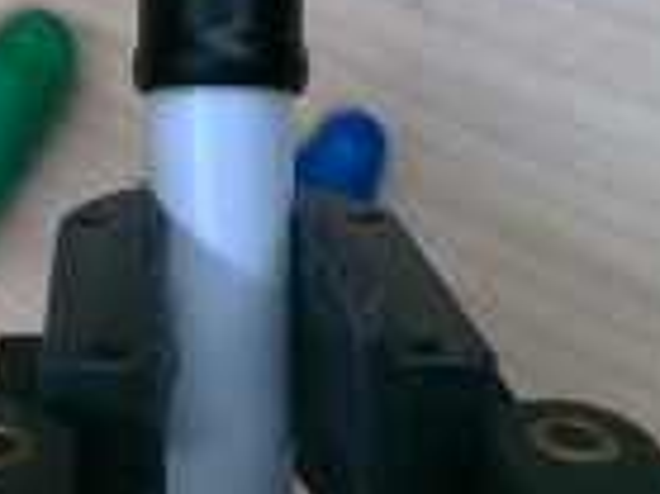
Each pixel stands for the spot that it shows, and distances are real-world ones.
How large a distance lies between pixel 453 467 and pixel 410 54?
10.7 centimetres

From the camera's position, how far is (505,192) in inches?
6.85

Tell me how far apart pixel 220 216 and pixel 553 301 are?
8.7 cm

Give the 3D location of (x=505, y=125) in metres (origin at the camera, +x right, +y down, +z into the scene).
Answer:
(0.027, -0.020, 0.175)

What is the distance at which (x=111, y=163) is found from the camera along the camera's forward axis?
0.559 feet

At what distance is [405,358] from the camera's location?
3.01 inches

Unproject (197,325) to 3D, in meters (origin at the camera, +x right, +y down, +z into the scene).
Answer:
(-0.013, 0.008, 0.100)

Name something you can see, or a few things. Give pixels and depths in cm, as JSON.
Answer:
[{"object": "black-capped white marker", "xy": [225, 178], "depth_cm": 9.9}]

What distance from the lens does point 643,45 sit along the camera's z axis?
177 millimetres

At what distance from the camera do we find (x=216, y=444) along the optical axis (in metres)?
0.10

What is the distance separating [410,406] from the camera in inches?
3.04

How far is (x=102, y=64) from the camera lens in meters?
0.17

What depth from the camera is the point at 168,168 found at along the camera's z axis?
103mm
